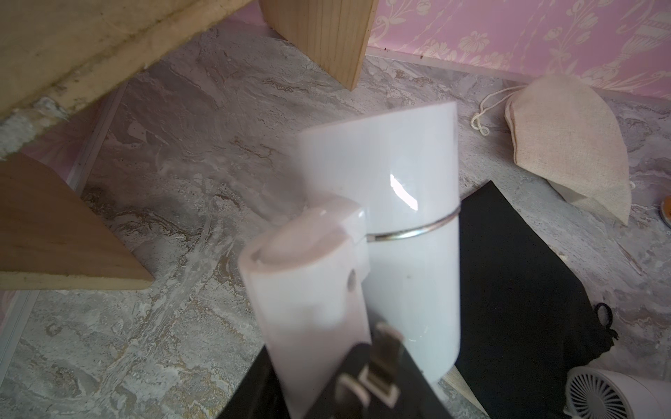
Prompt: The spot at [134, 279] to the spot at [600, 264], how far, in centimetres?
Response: 61.8

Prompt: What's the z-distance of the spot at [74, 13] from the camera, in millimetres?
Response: 115

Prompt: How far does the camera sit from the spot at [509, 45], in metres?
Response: 0.429

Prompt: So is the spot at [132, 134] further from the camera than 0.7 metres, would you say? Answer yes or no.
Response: No

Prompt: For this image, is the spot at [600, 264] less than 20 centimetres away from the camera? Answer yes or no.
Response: No

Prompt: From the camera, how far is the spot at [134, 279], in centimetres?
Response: 24.2

